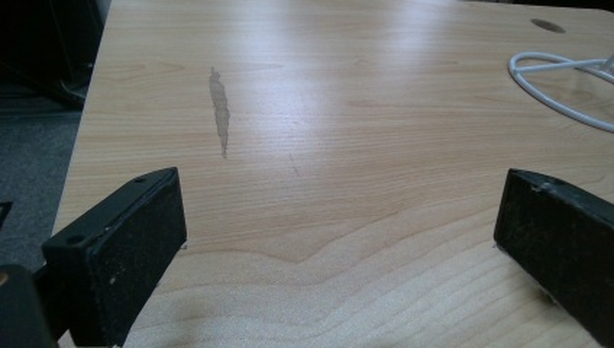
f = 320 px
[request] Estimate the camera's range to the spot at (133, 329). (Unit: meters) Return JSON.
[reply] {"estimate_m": 0.103}
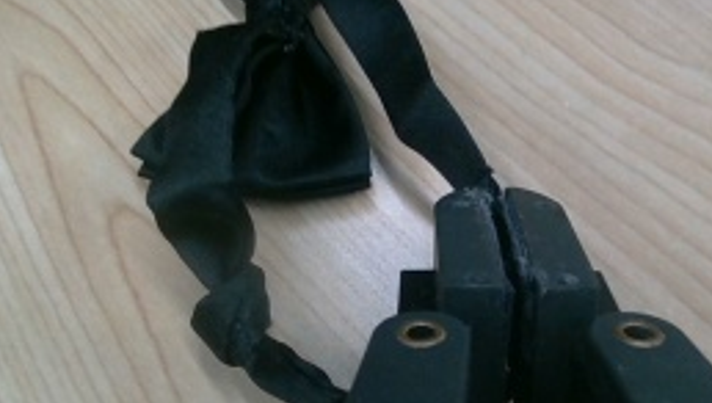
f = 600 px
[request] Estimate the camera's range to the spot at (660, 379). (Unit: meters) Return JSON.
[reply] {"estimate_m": 0.059}
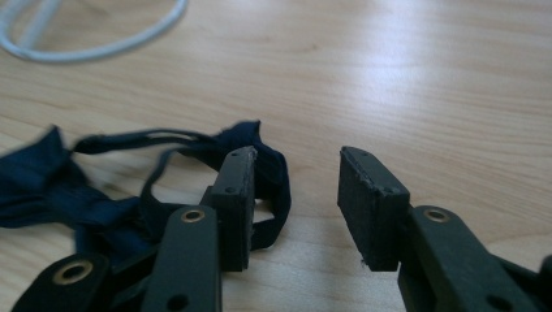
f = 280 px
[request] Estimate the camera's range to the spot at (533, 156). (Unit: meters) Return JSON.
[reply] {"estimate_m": 0.137}
